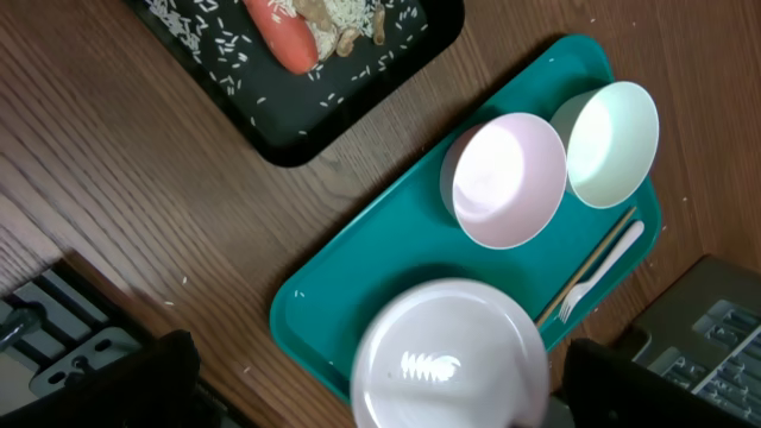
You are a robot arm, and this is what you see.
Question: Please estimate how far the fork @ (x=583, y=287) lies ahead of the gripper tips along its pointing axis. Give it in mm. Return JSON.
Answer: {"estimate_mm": 311}

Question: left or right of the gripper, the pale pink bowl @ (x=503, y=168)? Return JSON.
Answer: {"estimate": "right"}

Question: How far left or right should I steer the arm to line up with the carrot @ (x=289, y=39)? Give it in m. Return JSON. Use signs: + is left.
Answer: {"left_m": 0.061}

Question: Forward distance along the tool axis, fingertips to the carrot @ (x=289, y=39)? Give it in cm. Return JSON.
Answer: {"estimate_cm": 21.3}

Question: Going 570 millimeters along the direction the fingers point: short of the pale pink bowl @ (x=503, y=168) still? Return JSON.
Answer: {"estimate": false}

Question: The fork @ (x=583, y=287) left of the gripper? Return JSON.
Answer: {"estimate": false}

